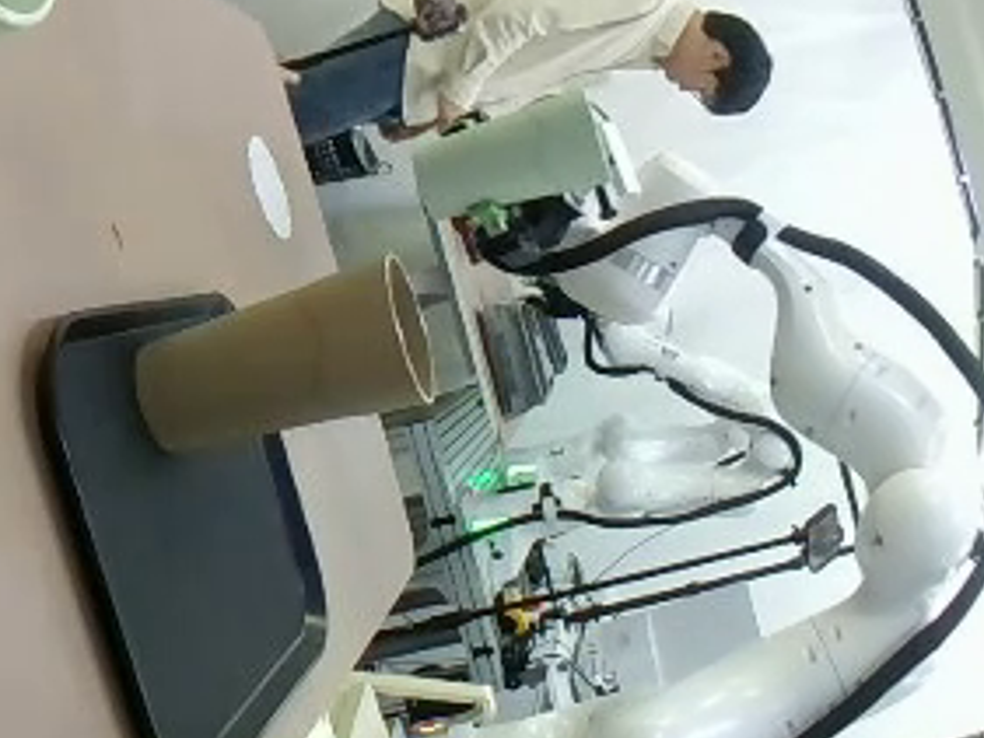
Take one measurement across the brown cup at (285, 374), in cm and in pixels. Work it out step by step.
Actual span ≈ 7.1 cm
Opposite edges: (260, 301), (303, 423)
Span in the image = √((303 - 260)² + (423 - 301)²) = 129 px
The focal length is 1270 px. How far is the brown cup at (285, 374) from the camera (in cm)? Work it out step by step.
Distance from the camera = focal length · actual span / span in the image = 1270 · 7.1 / 129 = 69.9 cm
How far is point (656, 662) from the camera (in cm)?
276.5
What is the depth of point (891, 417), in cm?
114.1
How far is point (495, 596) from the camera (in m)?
2.687
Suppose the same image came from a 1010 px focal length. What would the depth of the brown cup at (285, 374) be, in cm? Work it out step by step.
Distance from the camera = focal length · actual span / span in the image = 1010 · 7.1 / 129 = 55.6 cm
